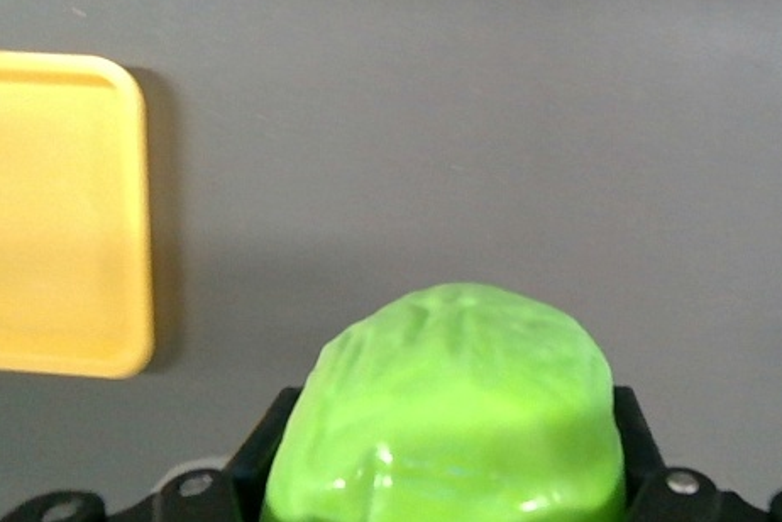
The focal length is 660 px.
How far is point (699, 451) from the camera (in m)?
0.556
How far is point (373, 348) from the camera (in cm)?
12.7
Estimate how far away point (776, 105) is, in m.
0.510
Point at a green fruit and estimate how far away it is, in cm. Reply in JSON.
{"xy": [446, 436], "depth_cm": 10.9}
